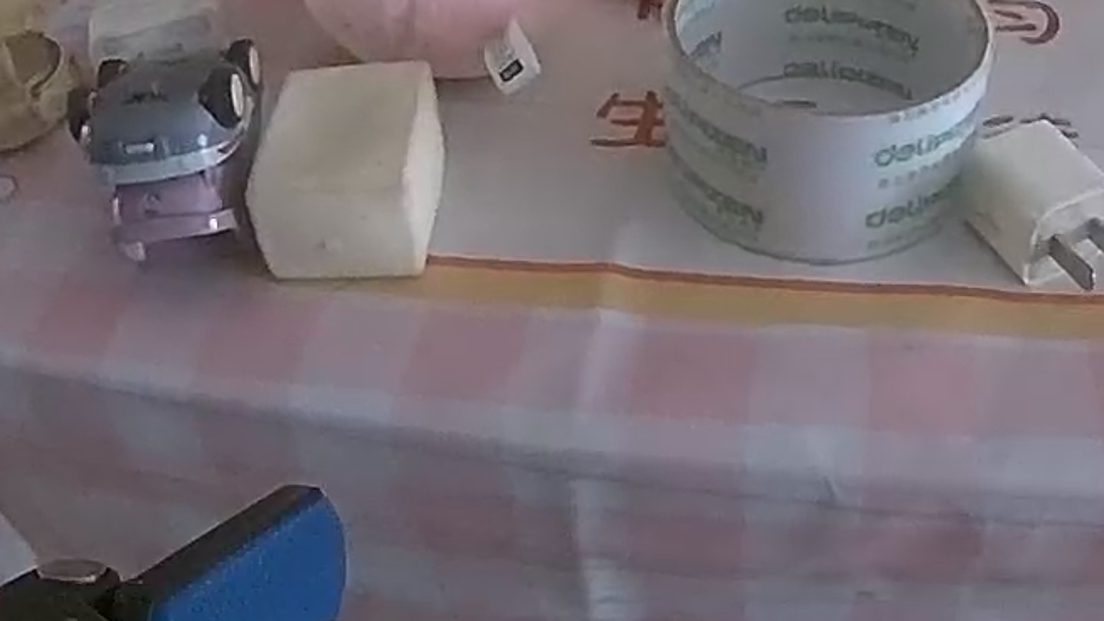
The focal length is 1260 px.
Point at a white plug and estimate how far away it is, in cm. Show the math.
Location: (1047, 207)
Edges: (998, 258), (1096, 164)
Apparent size = sqrt((1096 - 998)^2 + (258 - 164)^2) = 136 px
Physical size ≈ 3.3 cm
Distance from the camera = focal length * physical size / apparent size = 1260 * 3.3 / 136 = 30.6 cm
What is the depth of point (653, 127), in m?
0.347
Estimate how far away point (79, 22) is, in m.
0.390
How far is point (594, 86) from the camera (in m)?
0.359
